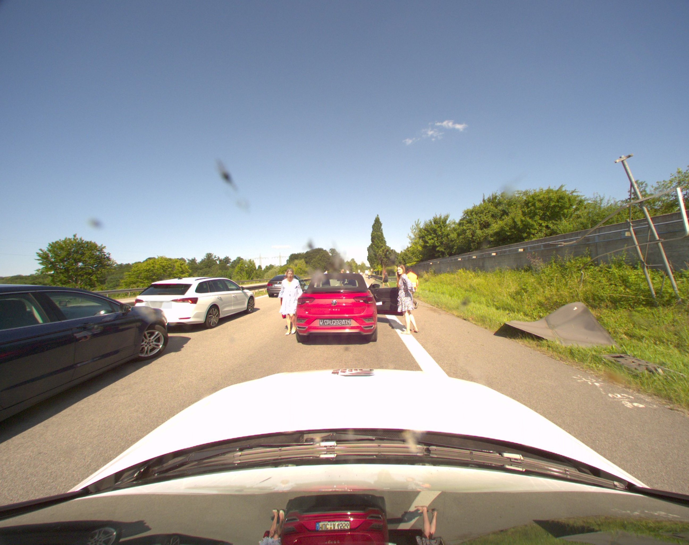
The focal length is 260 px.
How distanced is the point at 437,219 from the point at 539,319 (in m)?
22.0

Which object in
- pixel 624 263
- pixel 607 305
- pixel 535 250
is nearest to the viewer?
pixel 607 305

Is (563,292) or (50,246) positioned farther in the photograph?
(50,246)

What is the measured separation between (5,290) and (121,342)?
147cm

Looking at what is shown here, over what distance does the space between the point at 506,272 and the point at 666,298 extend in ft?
24.1

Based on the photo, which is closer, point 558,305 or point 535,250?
point 558,305

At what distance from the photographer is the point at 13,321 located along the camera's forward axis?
9.68 feet

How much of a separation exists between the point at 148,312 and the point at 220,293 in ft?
10.3

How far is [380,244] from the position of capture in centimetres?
6184

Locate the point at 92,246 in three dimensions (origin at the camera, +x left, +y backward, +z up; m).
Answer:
(29.16, -29.28, 2.69)

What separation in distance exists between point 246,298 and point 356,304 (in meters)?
6.02

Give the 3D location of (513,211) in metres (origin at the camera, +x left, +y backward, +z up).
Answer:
(-9.84, -15.49, 3.51)

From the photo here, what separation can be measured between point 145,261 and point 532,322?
1841 inches

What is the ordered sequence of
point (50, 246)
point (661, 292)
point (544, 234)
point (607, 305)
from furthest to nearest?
point (50, 246) > point (544, 234) > point (607, 305) > point (661, 292)

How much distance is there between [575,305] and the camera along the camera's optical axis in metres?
7.06

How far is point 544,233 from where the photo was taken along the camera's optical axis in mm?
13692

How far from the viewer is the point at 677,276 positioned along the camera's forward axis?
21.9ft

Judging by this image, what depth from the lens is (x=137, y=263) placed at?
127 ft

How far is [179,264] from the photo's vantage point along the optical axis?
39.8 meters

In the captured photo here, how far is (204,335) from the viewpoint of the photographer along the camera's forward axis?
6566mm

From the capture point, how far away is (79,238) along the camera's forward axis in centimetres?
2873

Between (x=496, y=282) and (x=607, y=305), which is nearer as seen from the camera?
(x=607, y=305)

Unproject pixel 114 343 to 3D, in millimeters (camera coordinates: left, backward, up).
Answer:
(3487, -3827, -1059)
